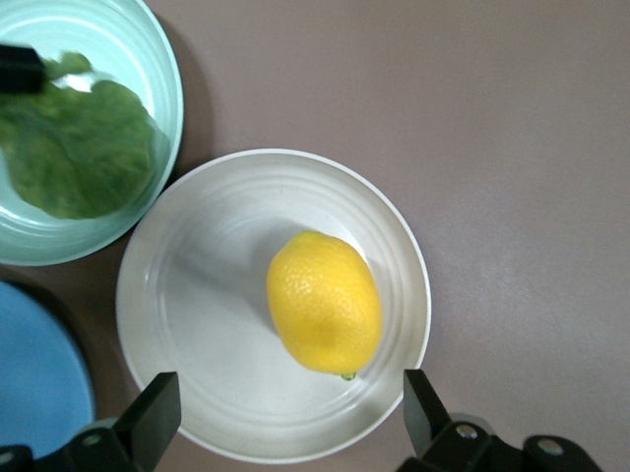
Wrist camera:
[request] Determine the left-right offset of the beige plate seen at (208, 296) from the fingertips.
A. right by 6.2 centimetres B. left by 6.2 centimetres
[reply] B
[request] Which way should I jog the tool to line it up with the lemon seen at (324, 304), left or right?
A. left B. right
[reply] B
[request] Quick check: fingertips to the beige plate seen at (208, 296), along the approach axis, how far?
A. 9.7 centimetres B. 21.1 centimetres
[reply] A
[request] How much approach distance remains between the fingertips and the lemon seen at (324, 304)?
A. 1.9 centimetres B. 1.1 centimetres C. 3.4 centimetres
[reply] C
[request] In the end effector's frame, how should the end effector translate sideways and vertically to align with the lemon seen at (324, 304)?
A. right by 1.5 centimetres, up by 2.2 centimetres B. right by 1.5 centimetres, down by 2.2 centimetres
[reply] A
